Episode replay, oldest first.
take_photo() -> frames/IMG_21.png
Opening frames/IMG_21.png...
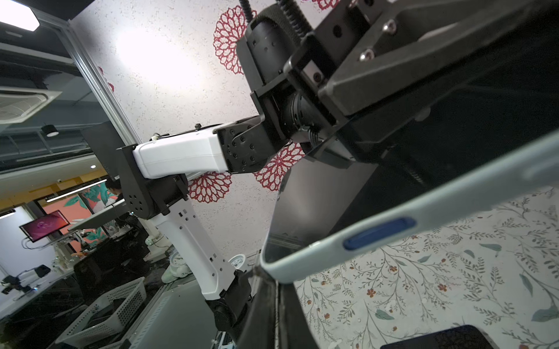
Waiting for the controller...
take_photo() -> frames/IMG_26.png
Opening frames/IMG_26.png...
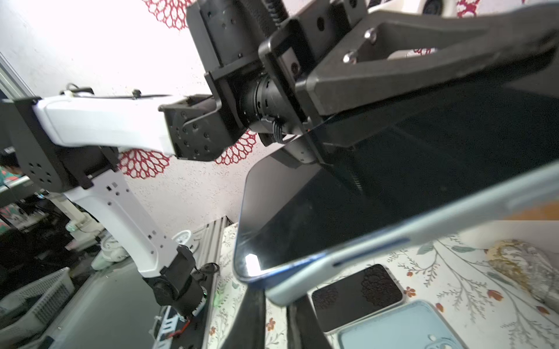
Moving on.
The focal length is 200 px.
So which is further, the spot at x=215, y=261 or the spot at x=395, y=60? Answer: The spot at x=215, y=261.
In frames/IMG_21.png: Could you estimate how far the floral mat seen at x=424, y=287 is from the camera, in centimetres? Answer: Around 37.9 cm.
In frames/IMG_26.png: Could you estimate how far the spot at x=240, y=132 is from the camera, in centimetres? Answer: Around 19.2 cm.
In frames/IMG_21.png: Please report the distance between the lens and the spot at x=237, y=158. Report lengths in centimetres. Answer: Around 23.3 cm.
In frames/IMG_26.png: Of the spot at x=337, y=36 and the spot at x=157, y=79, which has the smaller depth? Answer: The spot at x=337, y=36.
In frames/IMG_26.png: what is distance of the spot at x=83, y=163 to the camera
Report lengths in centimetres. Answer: Around 27.7 cm.
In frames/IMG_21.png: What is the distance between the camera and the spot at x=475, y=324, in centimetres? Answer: Around 30.1 cm.
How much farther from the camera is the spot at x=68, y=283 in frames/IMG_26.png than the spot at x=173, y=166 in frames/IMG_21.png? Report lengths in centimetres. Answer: 67.3 cm.
